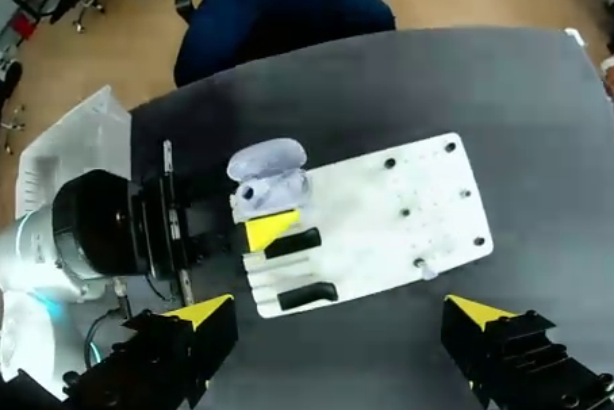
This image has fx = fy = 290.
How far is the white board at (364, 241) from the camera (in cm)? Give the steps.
Physical size ≈ 15.9 cm
Endpoints: (342, 161), (379, 291)
Size in the image = √((379 - 342)² + (291 - 161)²) = 135 px
Distance = focal length · physical size / size in the image = 290 · 15.9 / 135 = 34.2 cm
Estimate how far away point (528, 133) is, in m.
0.35
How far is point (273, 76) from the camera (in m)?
0.36
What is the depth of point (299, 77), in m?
0.36
